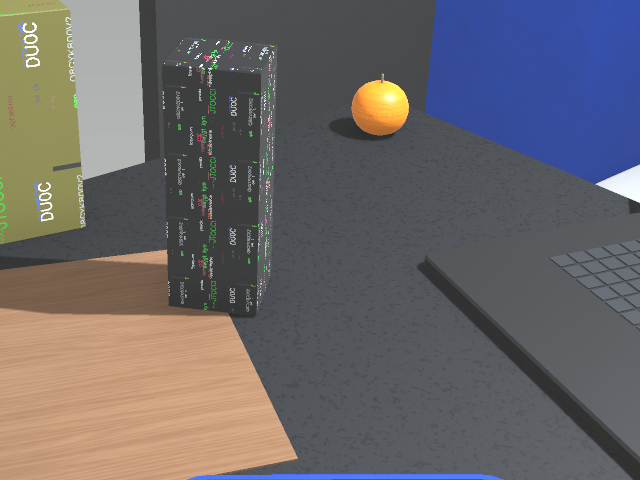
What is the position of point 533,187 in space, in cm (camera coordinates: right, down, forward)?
(21.6, -5.3, 103.2)

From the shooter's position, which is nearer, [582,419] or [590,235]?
[582,419]

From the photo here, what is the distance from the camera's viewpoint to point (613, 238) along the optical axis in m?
0.917

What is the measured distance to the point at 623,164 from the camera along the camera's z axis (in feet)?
8.864

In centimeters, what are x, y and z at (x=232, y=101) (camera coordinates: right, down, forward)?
(-6.1, -9.7, 71.4)

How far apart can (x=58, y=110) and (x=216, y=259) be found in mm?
200

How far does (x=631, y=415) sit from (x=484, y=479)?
0.503 ft

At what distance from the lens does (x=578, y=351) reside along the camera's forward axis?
75.6cm

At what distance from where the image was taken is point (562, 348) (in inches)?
29.87

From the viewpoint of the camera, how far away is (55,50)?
82.7cm

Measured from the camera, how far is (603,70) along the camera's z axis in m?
2.449

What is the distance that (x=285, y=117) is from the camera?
225.0cm

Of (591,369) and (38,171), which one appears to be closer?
(591,369)

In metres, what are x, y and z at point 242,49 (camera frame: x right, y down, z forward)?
(-0.057, -0.139, 0.745)

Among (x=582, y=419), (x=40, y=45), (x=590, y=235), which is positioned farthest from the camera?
(x=590, y=235)

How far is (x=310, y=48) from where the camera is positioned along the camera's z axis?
2220 millimetres

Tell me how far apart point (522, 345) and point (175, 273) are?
0.882ft

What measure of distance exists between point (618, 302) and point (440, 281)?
144 mm

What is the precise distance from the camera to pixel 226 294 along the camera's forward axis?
31.13 inches

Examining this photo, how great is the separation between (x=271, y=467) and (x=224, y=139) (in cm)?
23.4

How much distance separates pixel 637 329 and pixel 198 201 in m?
0.350

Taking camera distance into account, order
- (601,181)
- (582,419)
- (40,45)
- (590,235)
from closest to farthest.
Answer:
1. (582,419)
2. (40,45)
3. (590,235)
4. (601,181)

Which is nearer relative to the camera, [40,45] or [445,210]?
[40,45]
